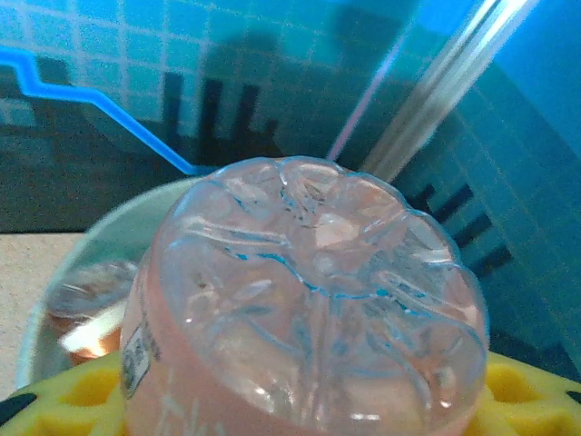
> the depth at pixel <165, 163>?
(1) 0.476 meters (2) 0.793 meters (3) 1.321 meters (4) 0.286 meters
(1) 0.476 meters
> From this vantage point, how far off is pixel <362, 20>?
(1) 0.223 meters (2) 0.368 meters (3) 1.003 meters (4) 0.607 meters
(2) 0.368 meters
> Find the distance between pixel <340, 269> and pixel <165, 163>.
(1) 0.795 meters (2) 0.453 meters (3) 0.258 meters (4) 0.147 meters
(2) 0.453 meters
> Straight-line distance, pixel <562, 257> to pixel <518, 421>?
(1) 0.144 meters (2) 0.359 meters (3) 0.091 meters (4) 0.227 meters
(2) 0.359 meters
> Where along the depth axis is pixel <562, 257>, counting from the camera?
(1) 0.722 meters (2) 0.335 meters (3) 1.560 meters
(2) 0.335 meters
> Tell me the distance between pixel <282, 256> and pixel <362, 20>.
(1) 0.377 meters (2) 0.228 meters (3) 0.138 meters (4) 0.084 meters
(1) 0.377 meters
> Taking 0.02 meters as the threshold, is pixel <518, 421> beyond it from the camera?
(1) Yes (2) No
(1) Yes
